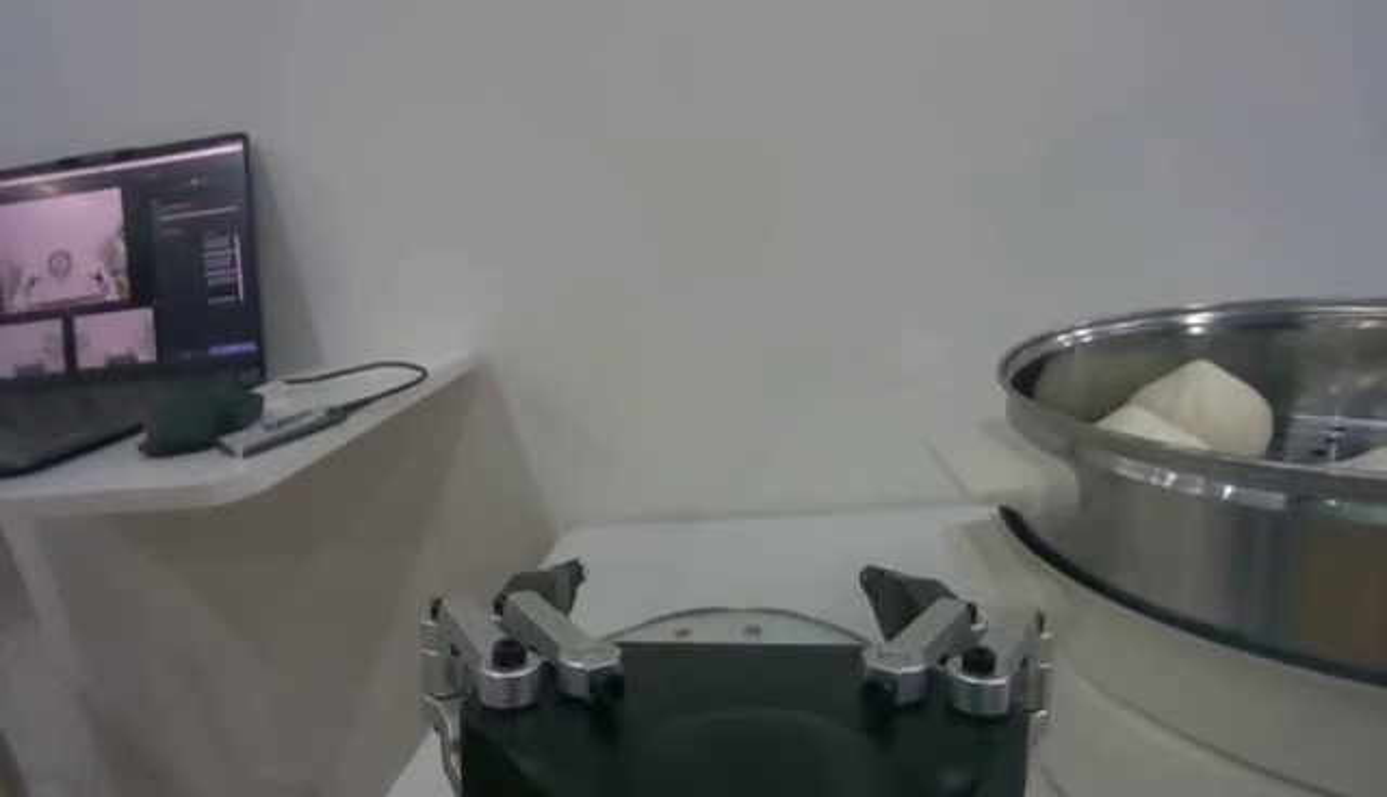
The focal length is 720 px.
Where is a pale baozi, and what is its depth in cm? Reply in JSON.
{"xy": [1197, 397], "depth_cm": 40.1}
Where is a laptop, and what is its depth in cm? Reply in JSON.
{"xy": [126, 221], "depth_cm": 74.5}
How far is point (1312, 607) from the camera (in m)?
0.231
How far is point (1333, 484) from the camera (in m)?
0.217
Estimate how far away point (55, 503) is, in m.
0.447
